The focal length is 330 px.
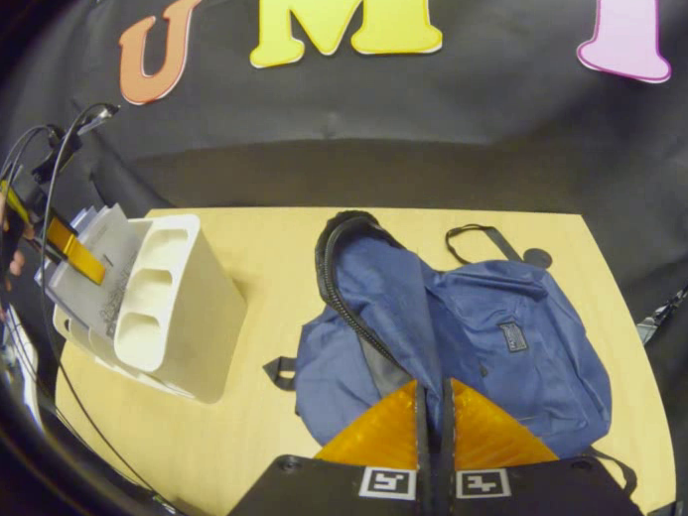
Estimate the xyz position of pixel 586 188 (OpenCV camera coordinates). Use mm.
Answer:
(401, -137, 417)

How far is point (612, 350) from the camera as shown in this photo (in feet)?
0.942

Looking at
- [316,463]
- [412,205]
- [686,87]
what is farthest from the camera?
[412,205]

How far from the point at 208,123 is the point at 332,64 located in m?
0.265

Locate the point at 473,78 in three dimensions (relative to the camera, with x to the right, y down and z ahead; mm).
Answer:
(157, -281, 349)

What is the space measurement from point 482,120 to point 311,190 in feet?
1.067

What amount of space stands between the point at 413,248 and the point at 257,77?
1.377 ft

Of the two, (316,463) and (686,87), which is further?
(686,87)

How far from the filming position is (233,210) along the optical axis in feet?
2.113

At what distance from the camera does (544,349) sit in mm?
290

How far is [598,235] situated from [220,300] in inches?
25.71

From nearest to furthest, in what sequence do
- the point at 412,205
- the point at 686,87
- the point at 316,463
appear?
the point at 316,463, the point at 686,87, the point at 412,205

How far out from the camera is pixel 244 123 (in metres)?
0.509

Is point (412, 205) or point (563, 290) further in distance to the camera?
point (412, 205)

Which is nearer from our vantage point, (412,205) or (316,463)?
(316,463)

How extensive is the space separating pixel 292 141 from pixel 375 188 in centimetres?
17.2

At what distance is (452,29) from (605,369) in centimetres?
53.1

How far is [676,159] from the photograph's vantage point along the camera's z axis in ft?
0.898

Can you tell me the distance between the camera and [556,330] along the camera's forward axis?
299mm

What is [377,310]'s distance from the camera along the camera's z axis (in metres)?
0.174

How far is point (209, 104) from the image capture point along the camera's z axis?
0.490 meters

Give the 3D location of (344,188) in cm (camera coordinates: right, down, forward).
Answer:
(-0.2, -13.7, 55.3)

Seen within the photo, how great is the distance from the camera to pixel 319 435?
0.273 metres
